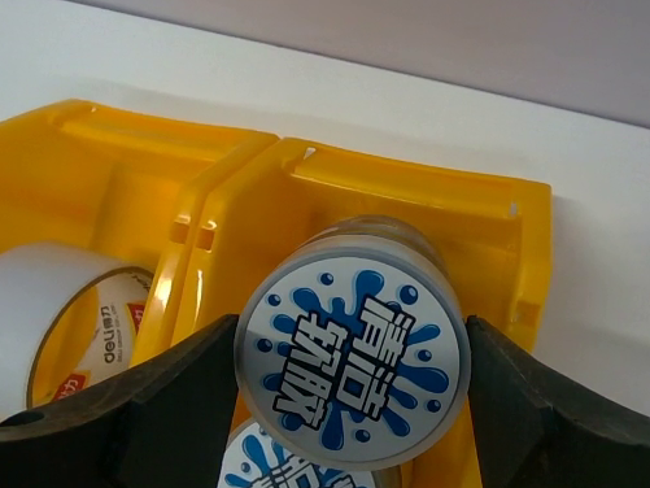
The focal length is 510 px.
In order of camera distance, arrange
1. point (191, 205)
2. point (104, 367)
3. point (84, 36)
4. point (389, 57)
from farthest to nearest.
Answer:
point (84, 36), point (389, 57), point (104, 367), point (191, 205)

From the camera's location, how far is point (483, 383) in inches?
4.51

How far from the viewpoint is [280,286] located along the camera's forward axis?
128mm

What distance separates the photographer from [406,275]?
0.398ft

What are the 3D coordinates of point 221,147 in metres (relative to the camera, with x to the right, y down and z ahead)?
(-0.044, -0.041, 0.226)

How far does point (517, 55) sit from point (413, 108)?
5.9cm

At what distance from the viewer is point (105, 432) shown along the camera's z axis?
0.07 metres

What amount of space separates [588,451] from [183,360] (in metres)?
0.08

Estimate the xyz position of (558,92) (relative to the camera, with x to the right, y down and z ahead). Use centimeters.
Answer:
(10.3, -6.7, 21.8)

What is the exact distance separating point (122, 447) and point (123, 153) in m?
0.20

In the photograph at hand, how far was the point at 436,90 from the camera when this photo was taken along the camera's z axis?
9.79 inches

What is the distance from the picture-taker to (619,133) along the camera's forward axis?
221mm

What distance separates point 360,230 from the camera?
146 mm

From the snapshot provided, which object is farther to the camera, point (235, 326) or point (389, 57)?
point (389, 57)

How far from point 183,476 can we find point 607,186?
20.8 centimetres

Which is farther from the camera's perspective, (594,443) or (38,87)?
(38,87)

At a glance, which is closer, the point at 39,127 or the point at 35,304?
the point at 35,304

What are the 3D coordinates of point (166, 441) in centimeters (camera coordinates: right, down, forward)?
(-2.9, 3.6, 9.4)

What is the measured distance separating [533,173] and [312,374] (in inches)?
6.12

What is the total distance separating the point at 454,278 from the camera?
22.9 cm

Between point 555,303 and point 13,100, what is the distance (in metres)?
0.33

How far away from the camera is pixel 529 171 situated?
230 mm

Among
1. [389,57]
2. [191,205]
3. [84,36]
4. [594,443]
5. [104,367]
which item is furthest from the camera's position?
[84,36]
